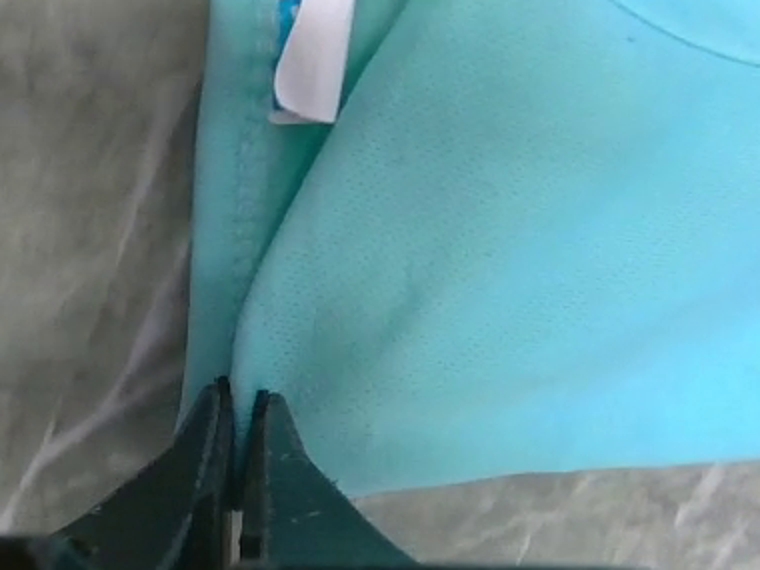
Depth-wise, along the approach, the teal fabric at x=601, y=225 lies in front of the fingers by 4 cm.
With the gripper as reference, the teal fabric at x=601, y=225 sits to the right.
